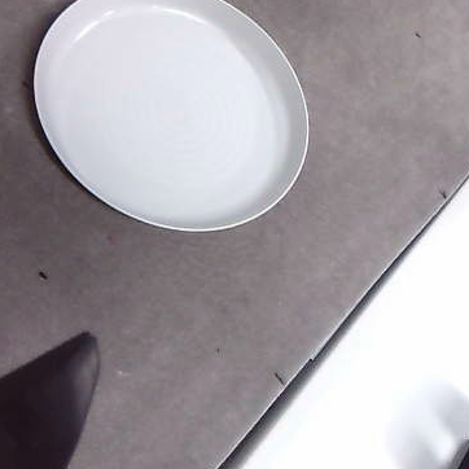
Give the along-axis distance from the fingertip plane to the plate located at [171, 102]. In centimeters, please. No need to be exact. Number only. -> 31
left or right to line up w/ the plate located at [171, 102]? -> left
